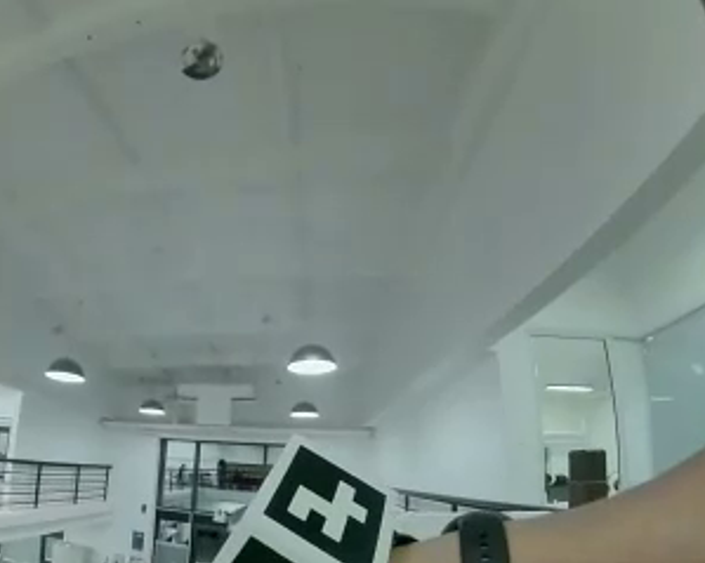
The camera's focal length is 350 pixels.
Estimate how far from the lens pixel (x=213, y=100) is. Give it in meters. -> 2.44
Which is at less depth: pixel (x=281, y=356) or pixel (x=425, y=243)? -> pixel (x=425, y=243)
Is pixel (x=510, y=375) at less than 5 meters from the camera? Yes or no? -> yes
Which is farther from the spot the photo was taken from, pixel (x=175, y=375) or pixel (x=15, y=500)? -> pixel (x=175, y=375)
